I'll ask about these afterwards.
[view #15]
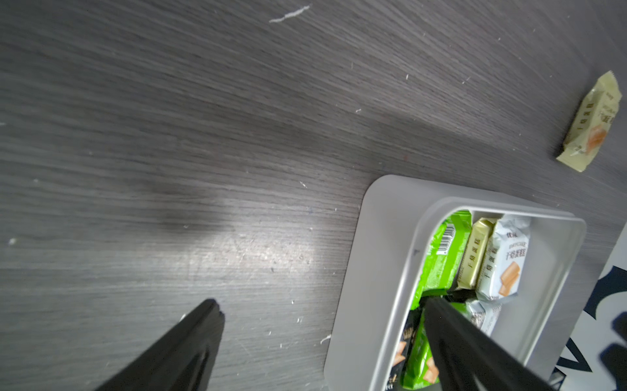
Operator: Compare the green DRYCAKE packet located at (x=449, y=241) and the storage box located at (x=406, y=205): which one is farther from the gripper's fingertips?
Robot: The green DRYCAKE packet.
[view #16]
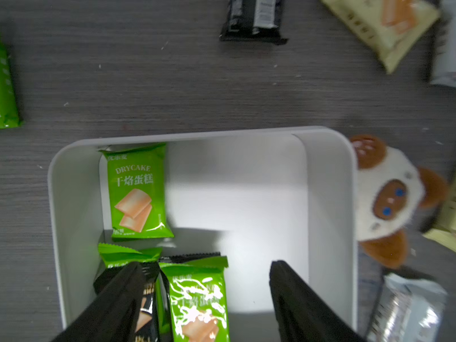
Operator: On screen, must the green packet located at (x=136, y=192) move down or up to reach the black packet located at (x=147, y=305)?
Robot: Down.
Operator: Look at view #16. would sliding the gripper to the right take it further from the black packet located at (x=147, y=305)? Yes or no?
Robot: Yes.
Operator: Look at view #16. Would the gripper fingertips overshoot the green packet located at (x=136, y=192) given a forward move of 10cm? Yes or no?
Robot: Yes.
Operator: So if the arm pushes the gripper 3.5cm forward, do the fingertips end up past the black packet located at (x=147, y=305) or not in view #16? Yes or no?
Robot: Yes.
